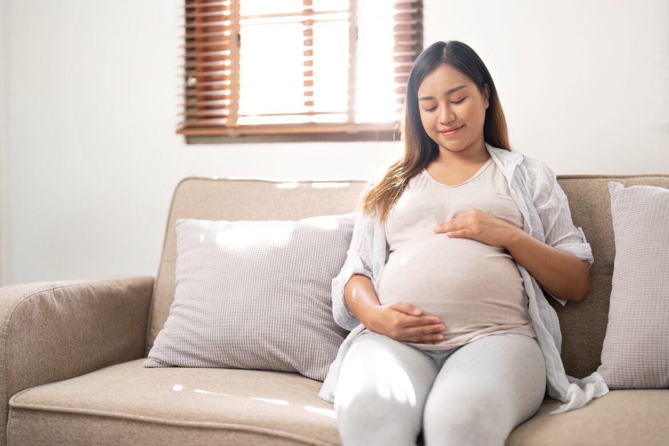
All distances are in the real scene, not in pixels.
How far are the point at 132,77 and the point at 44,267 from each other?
0.86 meters

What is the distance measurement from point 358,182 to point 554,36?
81 cm

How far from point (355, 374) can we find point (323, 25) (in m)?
1.50

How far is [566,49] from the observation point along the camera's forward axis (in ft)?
6.72

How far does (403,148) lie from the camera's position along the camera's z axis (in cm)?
170

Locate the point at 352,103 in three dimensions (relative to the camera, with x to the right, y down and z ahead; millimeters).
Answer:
(65, -430, 2273)

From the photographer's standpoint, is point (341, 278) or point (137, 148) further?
point (137, 148)

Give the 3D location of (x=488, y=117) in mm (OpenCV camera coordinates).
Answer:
(408, -281, 1685)

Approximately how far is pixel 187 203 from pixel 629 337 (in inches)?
52.1

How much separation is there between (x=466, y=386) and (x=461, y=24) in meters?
1.40

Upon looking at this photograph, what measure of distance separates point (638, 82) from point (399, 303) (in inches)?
46.7

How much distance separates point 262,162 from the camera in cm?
238

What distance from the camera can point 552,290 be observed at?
4.91 ft

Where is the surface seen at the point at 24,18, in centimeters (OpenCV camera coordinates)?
(-127, -84, 260)

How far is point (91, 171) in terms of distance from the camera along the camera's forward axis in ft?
8.36

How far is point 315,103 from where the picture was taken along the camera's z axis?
93.0 inches

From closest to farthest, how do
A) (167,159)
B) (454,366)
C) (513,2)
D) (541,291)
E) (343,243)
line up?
(454,366) < (541,291) < (343,243) < (513,2) < (167,159)

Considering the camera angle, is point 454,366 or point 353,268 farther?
point 353,268

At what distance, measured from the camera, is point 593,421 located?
1.15 meters

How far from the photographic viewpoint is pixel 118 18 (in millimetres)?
2504

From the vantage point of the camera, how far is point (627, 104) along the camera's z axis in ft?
6.56

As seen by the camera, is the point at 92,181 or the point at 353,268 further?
the point at 92,181

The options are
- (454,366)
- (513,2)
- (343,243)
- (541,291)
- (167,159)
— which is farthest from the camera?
(167,159)
